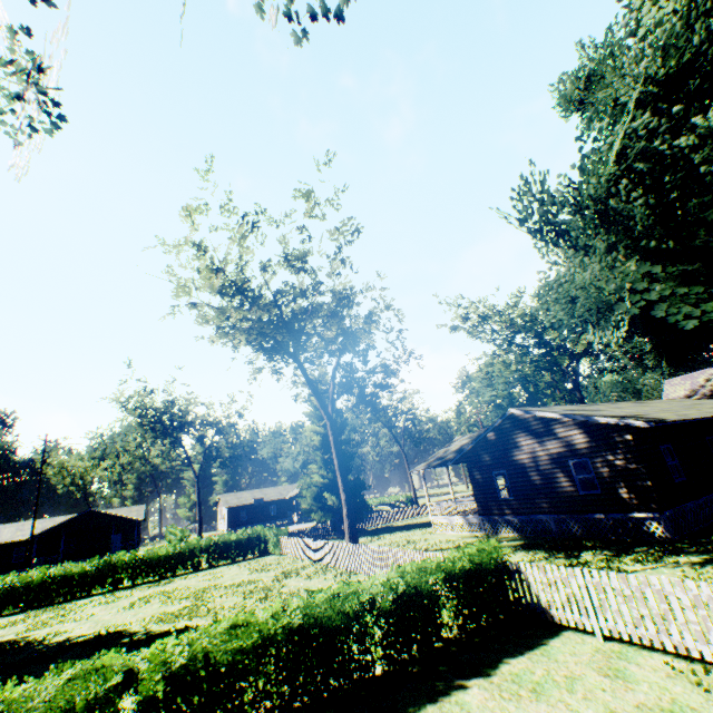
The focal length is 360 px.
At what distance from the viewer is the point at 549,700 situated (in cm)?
608

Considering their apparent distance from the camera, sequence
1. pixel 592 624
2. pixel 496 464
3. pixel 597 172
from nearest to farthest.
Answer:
pixel 592 624, pixel 597 172, pixel 496 464

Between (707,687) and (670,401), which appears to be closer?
(707,687)

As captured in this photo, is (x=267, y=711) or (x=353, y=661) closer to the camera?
(x=267, y=711)

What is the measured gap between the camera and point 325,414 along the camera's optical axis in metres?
23.5

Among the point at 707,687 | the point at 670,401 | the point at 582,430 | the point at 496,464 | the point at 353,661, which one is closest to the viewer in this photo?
the point at 707,687

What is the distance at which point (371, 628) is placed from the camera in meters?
7.96

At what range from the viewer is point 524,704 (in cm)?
607

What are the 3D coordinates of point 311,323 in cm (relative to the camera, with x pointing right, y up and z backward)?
(-258, 188, -2036)

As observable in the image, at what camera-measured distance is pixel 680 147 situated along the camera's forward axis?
1274cm

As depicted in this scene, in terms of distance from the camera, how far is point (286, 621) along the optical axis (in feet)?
22.6

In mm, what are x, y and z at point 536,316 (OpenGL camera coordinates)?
(21370, 4698, -42344)

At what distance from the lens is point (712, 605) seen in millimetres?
6145

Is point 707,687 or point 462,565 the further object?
point 462,565

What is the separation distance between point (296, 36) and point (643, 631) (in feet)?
43.6

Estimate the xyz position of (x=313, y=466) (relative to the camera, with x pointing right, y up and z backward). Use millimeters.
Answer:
(-4106, -10504, -34125)

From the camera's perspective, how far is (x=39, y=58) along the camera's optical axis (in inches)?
295

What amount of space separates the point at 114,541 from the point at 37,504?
26322 mm

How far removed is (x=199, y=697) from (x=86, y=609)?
1999 centimetres

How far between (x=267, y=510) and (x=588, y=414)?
57.2 m

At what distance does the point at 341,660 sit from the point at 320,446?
2793cm

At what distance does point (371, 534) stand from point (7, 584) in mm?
24947

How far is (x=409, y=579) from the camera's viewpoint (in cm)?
833
